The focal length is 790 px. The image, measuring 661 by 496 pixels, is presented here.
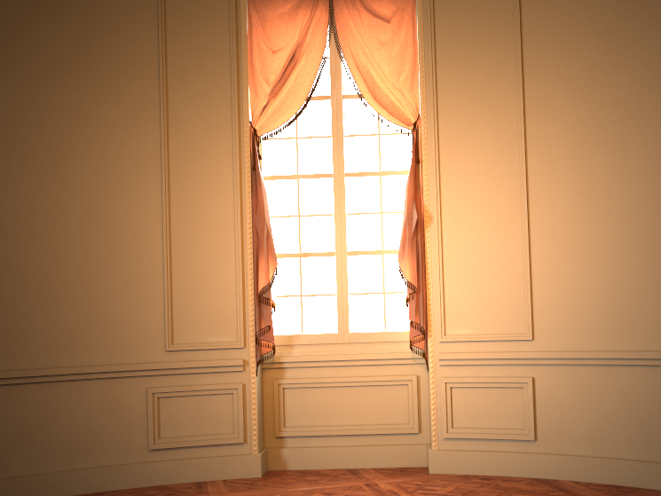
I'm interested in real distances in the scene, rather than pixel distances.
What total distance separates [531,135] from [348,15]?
68.2 inches

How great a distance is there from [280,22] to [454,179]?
1.83m

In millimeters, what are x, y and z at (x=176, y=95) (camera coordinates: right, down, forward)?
(-1147, -1136, 6054)

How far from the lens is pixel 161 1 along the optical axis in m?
6.08

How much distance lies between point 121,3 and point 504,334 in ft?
12.1

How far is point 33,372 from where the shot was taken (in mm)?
5452

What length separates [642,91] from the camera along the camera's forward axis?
5.09m

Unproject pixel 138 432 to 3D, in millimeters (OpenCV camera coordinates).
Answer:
(-1383, 1337, 5741)

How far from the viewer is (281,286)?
6239mm

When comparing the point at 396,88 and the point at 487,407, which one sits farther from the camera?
the point at 396,88

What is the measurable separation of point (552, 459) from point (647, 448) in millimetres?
661

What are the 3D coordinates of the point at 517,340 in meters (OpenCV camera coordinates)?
(1.34, 0.66, 5.53)

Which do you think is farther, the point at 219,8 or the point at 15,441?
the point at 219,8

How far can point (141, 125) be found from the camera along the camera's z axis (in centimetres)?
597

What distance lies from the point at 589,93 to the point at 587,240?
3.31 ft

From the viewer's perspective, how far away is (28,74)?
18.7 ft

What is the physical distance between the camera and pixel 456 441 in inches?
223

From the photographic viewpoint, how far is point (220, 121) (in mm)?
6097

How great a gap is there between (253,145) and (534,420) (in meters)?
2.91

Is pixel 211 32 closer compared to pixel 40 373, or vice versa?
pixel 40 373

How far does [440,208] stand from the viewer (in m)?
5.85
